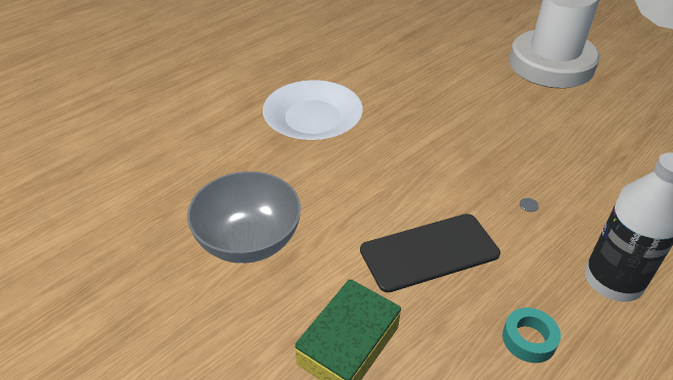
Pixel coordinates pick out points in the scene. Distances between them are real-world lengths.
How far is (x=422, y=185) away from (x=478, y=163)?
0.092m

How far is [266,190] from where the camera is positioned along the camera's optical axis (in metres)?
0.745

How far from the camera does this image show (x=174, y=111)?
2.996 feet

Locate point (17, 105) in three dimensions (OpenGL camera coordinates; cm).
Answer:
(-50.8, 13.4, -92.2)

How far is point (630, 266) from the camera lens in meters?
0.630

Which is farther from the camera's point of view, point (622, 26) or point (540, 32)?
point (622, 26)

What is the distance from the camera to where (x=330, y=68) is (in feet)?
3.291

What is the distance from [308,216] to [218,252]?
14.7 cm

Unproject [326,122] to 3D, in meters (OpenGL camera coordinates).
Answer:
(-0.015, 0.102, -0.891)

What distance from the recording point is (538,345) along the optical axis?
1.989 ft

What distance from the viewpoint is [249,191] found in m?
0.748

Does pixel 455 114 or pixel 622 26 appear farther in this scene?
pixel 622 26

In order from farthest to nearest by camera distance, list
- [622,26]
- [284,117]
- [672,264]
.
[622,26]
[284,117]
[672,264]

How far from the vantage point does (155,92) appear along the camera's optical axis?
950 millimetres

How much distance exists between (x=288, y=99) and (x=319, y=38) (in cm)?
20.9

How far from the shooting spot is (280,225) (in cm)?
73.0

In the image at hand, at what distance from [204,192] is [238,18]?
0.529 metres
